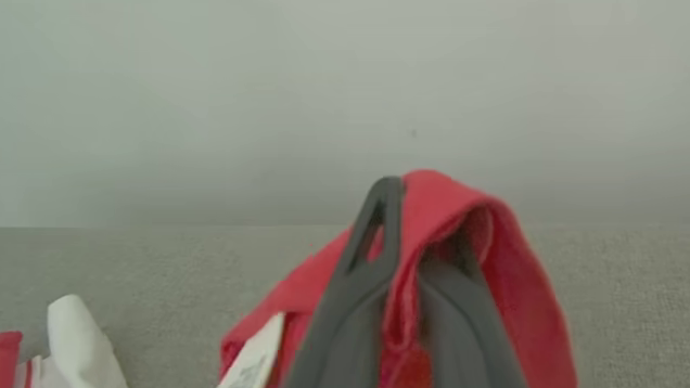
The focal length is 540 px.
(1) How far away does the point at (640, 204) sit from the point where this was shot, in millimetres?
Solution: Close to 547 millimetres.
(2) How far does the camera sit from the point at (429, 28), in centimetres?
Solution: Estimated at 49.4 centimetres.
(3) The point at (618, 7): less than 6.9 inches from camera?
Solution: No.
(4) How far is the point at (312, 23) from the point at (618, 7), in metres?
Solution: It's about 0.287 metres.
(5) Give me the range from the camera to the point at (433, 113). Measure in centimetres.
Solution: The point at (433, 113) sits about 55.7 centimetres away.
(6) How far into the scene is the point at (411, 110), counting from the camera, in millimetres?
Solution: 562 millimetres.
